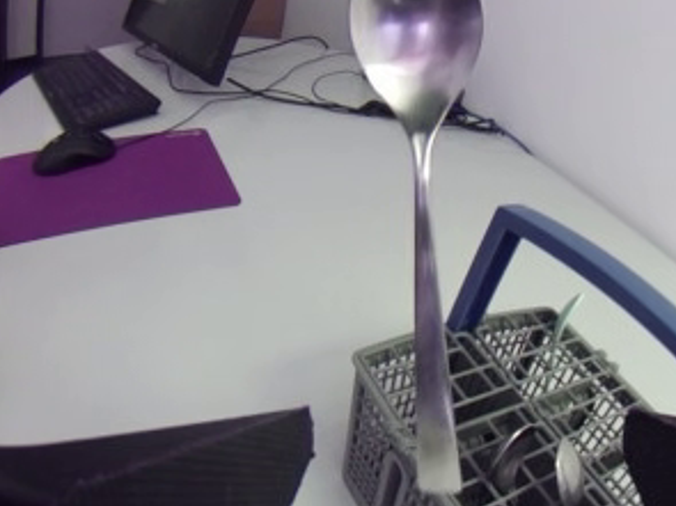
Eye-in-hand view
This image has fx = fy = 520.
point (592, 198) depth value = 80.4 centimetres
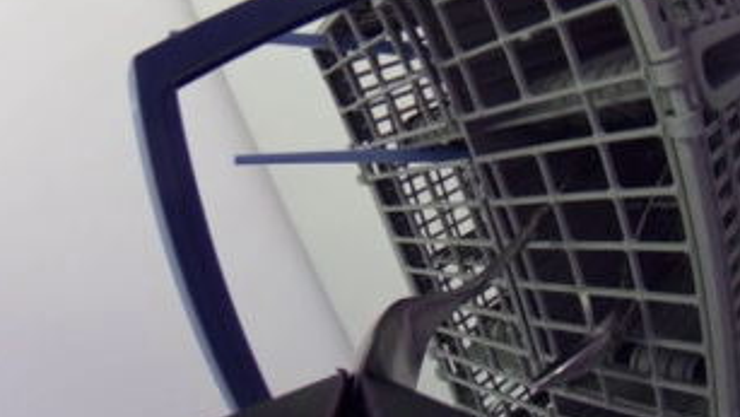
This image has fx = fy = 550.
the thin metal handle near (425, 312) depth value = 12.4 centimetres
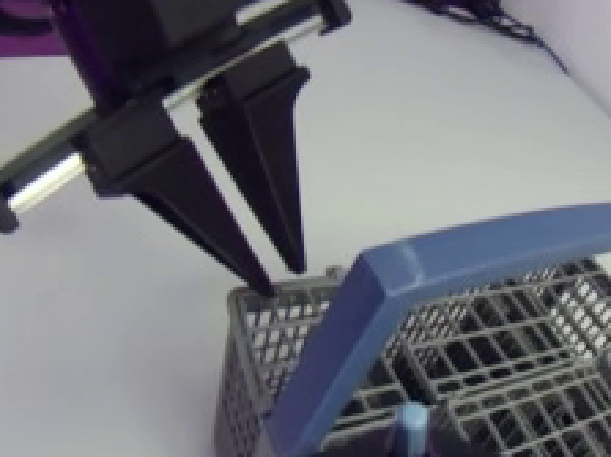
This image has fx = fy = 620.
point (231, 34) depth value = 21.1 centimetres
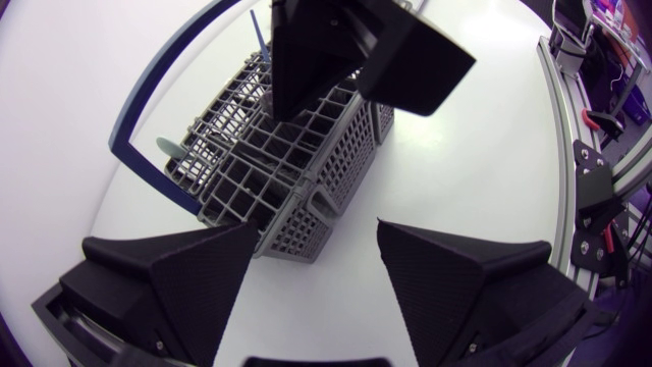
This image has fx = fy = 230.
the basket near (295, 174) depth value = 15.7 centimetres
